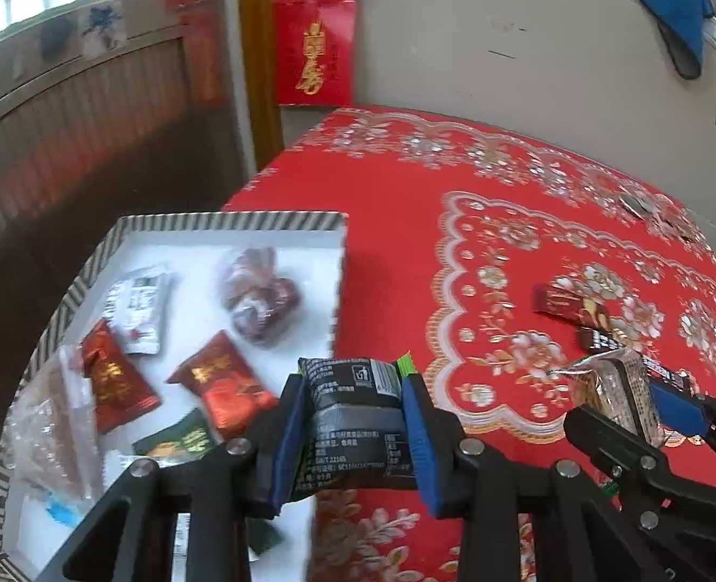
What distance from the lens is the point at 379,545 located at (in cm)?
13.3

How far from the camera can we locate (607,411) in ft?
0.337

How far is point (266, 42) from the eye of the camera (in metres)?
0.514

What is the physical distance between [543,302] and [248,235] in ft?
0.839

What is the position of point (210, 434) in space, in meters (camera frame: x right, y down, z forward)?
(-0.084, 0.082, 0.162)

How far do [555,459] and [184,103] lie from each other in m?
0.666

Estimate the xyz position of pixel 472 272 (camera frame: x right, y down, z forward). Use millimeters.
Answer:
(99, -16, 271)

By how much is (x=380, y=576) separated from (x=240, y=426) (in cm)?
11.0

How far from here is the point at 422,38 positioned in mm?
480

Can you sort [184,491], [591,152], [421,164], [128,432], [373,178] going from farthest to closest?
[591,152]
[421,164]
[373,178]
[128,432]
[184,491]

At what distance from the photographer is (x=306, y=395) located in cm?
10.7

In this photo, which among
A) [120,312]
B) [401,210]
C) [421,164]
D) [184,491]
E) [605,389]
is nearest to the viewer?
[184,491]

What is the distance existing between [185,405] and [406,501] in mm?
144

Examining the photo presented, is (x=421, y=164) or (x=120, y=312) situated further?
(x=421, y=164)

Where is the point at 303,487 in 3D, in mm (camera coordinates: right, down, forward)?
(-17, 62, 89)

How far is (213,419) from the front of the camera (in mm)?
155

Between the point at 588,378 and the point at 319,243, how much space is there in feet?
0.715

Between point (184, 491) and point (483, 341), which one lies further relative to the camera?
point (483, 341)

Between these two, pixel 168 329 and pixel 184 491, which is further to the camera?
pixel 168 329

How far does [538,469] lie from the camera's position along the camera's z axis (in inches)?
2.70

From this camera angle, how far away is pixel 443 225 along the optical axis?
0.314 meters

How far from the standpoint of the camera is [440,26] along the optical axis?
0.452 m

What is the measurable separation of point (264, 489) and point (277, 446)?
14mm
